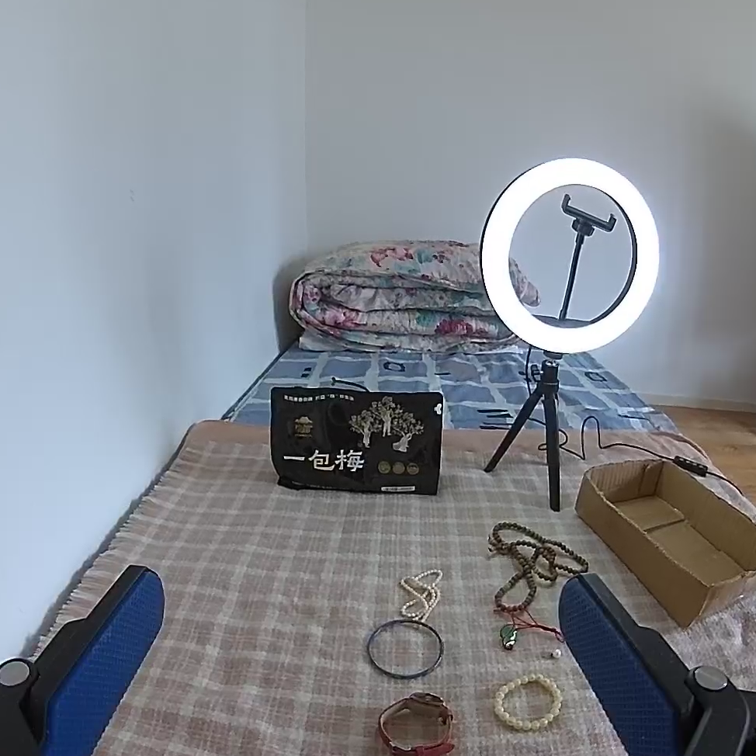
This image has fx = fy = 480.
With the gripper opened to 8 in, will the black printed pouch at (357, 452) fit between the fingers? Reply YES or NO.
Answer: YES
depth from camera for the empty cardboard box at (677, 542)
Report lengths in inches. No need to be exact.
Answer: 20 in or so.
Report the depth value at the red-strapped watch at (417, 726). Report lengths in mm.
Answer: The depth is 339 mm.
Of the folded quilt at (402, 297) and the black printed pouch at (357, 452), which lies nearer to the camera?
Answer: The black printed pouch is closer.
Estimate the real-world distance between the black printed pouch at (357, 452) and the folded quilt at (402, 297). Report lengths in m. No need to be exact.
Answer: That's roughly 0.84 m.
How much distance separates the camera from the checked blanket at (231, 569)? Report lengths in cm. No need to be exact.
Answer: Roughly 51 cm from the viewpoint.
